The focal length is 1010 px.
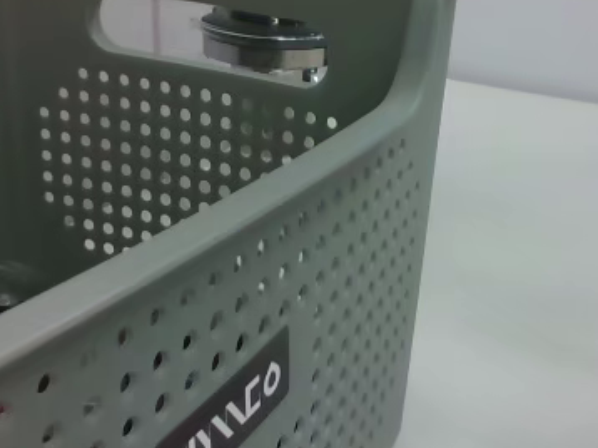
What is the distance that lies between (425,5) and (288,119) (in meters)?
0.13

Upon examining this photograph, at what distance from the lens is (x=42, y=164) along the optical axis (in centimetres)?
45.9

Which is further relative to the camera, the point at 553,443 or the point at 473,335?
the point at 473,335

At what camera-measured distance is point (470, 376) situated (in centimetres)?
44.6

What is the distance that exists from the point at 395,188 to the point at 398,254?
0.03 meters

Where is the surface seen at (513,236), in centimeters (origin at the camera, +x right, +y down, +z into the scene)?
(12.6, 0.7, 59.1)

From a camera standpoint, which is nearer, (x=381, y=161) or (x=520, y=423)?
(x=381, y=161)

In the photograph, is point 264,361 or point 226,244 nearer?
point 226,244

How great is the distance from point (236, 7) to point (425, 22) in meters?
0.13

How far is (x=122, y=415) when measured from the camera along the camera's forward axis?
201mm

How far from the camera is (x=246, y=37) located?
21.62 inches

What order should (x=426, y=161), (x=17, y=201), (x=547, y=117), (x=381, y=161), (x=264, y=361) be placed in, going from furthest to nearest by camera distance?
(x=547, y=117) → (x=17, y=201) → (x=426, y=161) → (x=381, y=161) → (x=264, y=361)

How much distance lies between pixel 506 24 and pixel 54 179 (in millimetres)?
537

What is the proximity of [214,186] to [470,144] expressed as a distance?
1.159 feet

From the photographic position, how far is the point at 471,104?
0.84 m

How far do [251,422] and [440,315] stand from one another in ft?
0.86

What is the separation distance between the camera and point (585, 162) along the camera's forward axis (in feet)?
2.35

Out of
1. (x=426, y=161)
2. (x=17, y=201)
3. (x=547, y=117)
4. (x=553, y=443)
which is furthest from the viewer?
(x=547, y=117)

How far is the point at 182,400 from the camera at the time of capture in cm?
21.8

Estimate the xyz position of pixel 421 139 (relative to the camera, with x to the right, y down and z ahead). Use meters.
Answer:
(0.040, -0.027, 0.327)

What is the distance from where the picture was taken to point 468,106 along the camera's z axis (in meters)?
0.83

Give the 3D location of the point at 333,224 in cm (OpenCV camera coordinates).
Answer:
(0.9, 0.0, 27.0)

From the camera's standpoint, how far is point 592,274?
54.7 centimetres
